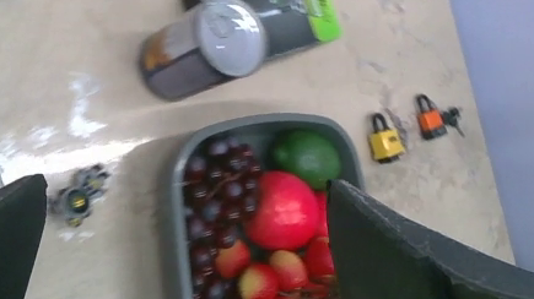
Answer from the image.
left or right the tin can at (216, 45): right
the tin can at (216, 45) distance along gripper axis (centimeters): 22.2
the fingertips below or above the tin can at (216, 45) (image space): below
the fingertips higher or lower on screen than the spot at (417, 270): higher
